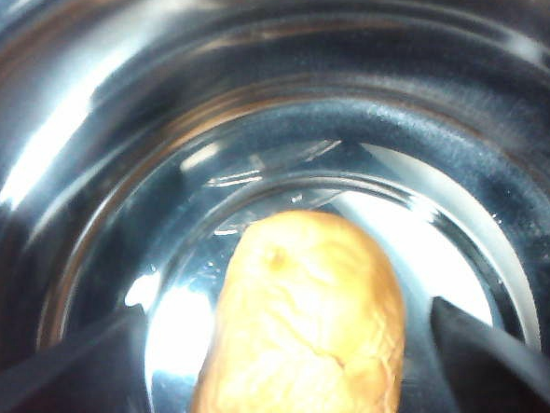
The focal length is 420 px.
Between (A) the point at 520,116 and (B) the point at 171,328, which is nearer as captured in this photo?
(A) the point at 520,116

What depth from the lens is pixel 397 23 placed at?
4.43 inches

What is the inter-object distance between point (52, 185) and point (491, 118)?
0.127 meters

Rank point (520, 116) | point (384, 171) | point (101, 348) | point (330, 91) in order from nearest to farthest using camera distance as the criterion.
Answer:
1. point (101, 348)
2. point (520, 116)
3. point (330, 91)
4. point (384, 171)

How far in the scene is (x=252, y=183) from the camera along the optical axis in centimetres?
16.4

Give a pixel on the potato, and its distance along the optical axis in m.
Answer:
(303, 332), 0.096 m

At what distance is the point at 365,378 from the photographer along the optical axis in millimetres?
94

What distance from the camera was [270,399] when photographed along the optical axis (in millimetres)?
92

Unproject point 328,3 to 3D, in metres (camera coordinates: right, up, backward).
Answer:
(0.014, 0.052, -0.109)

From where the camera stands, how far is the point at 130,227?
146mm

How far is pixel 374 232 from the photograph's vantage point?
0.173 meters

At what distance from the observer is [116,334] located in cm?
9.4

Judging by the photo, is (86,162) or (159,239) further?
(159,239)

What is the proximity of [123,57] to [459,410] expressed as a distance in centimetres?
11.6

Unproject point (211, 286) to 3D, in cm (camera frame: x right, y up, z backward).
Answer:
(-2.5, -3.1, -16.6)

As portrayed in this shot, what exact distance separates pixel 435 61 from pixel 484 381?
8.4 centimetres

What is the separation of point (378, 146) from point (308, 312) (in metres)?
0.079

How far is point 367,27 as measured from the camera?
0.116 metres
